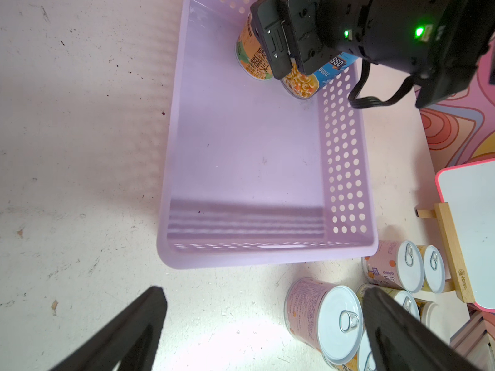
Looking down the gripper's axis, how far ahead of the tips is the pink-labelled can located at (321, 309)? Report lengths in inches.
3.3 in.
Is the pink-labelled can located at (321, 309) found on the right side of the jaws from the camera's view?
Yes.
